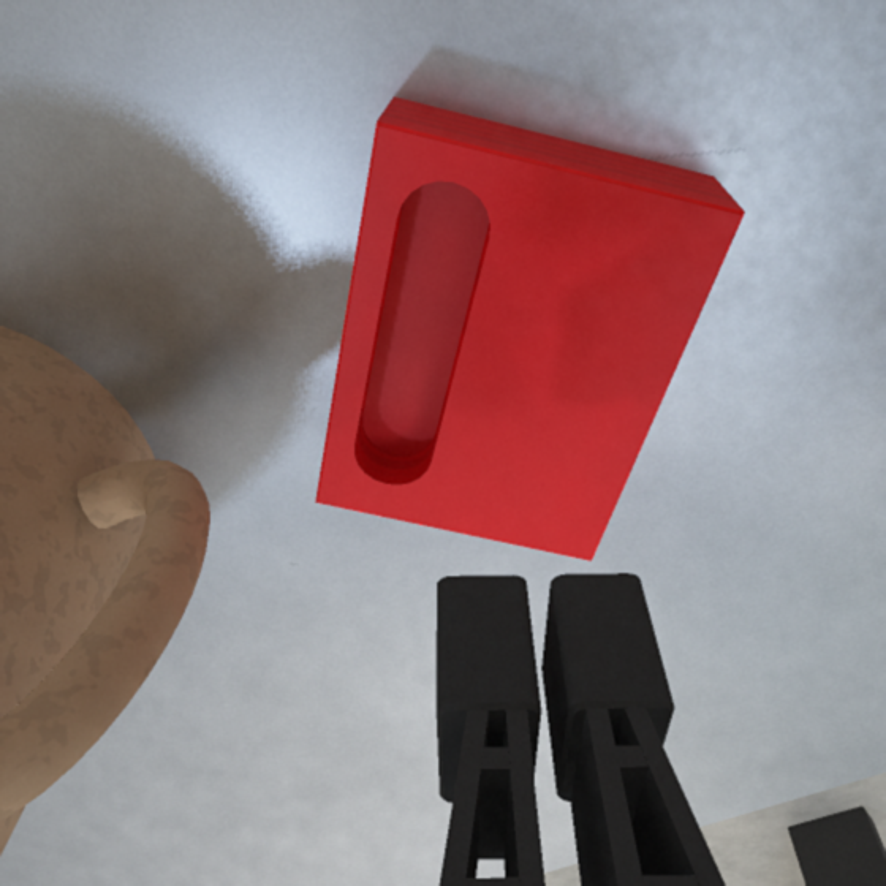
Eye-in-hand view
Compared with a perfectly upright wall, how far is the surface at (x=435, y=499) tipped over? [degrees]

90 deg

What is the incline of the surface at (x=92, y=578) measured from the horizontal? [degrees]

88 deg

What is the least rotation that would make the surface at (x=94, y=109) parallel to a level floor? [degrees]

0 deg

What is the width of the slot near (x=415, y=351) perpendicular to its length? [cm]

1.4 centimetres

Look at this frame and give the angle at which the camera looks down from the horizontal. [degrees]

57 deg

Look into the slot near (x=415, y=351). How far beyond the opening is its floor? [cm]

1.0 centimetres

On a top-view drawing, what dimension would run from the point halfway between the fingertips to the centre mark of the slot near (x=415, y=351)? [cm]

2.3 centimetres

